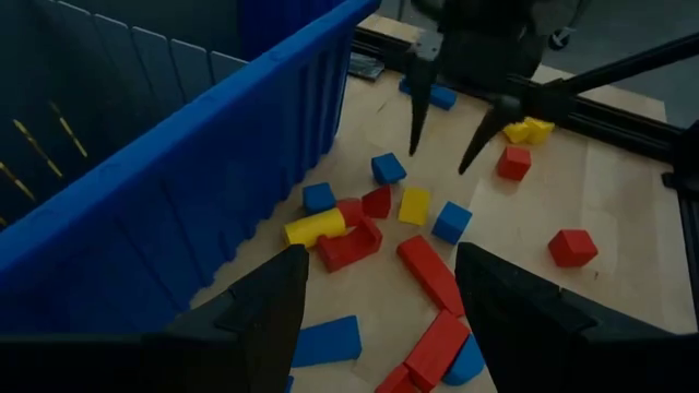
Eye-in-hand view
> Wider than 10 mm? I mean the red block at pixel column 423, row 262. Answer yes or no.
Yes.
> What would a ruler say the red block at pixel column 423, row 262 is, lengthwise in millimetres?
90
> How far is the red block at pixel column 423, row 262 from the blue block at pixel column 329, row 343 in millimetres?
124
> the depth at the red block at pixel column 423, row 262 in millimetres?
360
